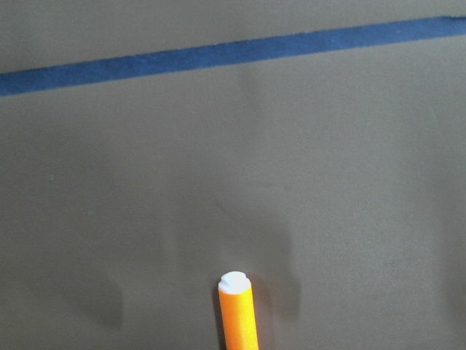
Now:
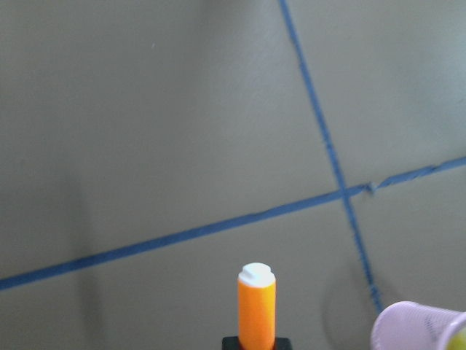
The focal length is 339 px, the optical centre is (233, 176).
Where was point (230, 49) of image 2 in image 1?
out of view
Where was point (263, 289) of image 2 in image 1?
moved
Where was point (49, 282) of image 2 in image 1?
[21, 106]
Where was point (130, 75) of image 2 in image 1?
out of view
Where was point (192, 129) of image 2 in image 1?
out of view
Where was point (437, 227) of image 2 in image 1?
out of view
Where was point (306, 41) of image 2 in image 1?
out of view
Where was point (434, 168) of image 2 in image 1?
out of view
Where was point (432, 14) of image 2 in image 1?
out of view
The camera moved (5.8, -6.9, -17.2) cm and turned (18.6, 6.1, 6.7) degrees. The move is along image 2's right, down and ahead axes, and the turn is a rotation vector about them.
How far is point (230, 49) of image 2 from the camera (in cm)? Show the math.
In image 1: out of view, so can't triangulate
Depth ≈ 40.3 cm
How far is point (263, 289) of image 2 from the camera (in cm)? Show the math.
In image 1: it moved, so can't triangulate
Depth ≈ 14.1 cm
